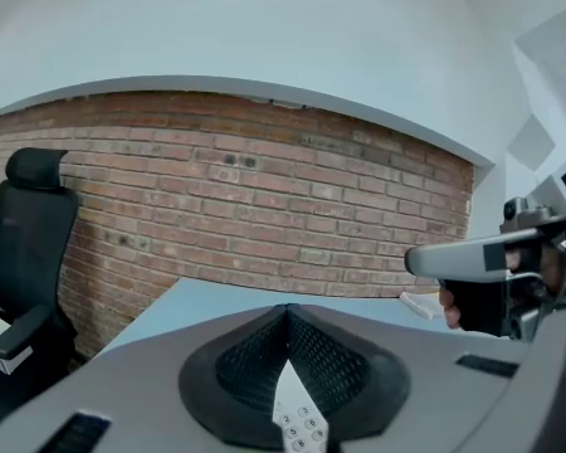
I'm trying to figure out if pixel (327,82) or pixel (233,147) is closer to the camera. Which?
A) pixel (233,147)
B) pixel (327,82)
B
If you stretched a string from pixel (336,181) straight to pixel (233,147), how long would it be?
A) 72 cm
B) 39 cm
B
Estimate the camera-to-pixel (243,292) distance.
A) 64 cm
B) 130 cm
A
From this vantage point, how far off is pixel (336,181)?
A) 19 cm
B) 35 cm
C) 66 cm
C
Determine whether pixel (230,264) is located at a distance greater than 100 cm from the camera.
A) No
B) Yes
A
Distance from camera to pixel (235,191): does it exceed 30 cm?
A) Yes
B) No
A
